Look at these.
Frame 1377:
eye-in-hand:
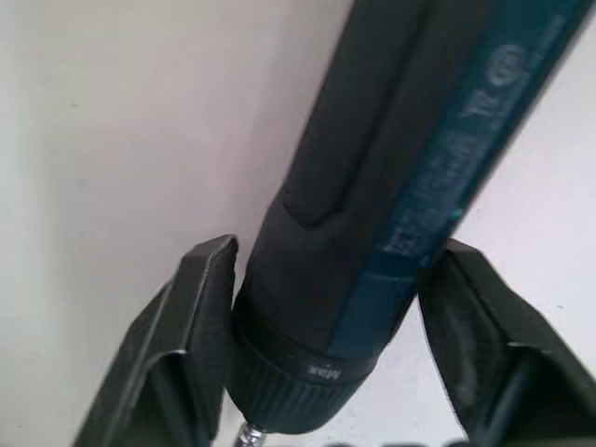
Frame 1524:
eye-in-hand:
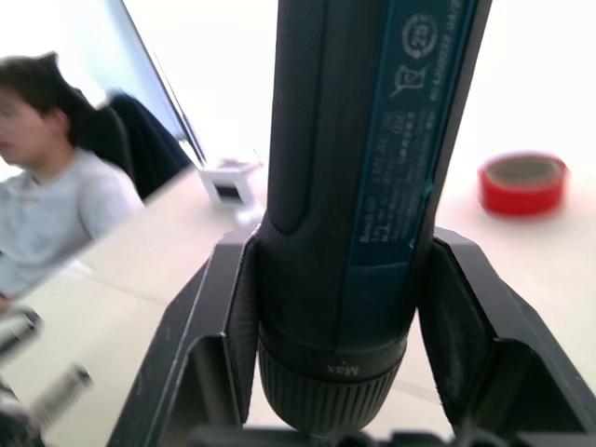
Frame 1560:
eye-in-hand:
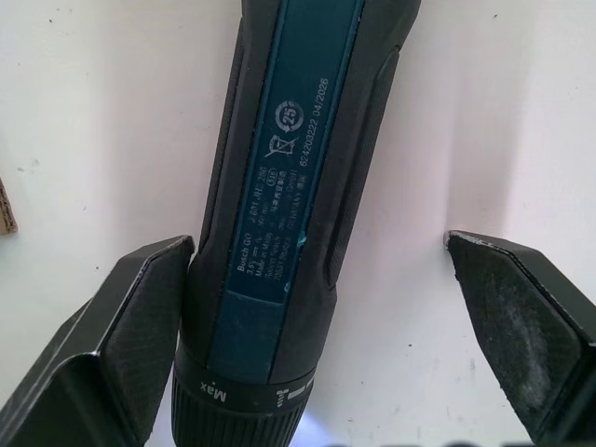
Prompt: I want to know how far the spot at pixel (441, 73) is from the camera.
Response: 9.9 cm

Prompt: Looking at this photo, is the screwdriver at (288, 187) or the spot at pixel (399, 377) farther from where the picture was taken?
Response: the spot at pixel (399, 377)

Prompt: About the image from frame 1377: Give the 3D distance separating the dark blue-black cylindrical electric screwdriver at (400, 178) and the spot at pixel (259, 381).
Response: 6.0 cm

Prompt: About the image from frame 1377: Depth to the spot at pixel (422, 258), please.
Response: 7.2 cm

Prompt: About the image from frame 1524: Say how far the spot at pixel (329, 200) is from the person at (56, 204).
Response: 104.8 cm

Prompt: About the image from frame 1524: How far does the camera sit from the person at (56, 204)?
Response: 91.3 cm

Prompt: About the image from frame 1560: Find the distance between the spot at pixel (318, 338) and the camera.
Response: 8.7 cm

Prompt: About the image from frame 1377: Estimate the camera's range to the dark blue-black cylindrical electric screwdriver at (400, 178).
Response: 6.4 cm

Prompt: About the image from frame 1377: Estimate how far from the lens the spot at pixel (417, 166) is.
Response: 6.3 cm

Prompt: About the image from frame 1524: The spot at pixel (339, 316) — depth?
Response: 7.3 cm

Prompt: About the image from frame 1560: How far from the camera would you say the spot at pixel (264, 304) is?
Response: 7.8 cm

